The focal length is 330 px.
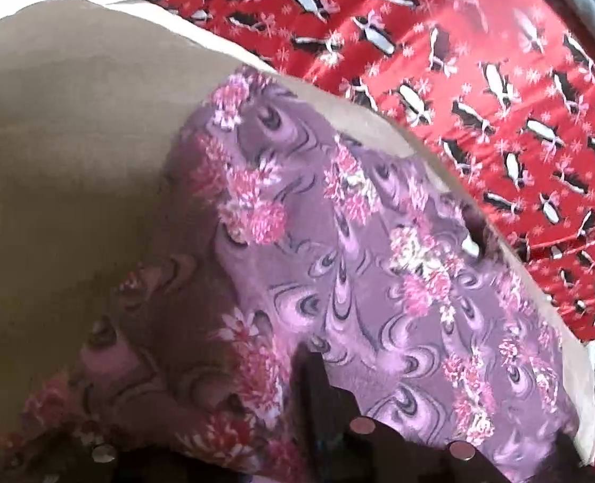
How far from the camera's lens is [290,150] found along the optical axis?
0.546 feet

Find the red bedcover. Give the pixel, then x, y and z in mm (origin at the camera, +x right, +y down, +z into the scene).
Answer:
[483,63], at (194, -192, 265)

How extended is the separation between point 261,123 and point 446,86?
0.807 ft

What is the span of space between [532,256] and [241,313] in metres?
0.46

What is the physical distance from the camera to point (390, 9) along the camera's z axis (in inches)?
10.42

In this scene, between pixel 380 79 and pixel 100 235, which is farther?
pixel 380 79

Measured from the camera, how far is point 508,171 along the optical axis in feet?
1.09

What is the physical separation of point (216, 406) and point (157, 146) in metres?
0.13

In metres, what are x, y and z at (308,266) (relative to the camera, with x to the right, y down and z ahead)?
(0.005, 0.011, 0.140)

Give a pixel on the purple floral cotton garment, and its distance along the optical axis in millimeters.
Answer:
(351,276), 153 millimeters

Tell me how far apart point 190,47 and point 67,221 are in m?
0.18

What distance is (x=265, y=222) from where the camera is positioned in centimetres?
13.8

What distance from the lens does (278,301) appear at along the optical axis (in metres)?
0.12

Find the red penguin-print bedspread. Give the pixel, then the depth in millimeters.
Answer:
(511,89), 269 millimeters

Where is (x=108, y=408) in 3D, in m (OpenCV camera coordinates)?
(-0.056, 0.048, 0.076)

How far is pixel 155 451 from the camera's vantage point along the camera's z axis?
0.213ft

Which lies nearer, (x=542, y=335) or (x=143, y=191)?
(x=143, y=191)

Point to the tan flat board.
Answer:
(5, 169)

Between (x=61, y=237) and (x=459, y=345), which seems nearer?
(x=61, y=237)

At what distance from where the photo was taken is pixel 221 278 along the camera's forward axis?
105mm

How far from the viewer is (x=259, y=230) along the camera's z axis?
133 mm
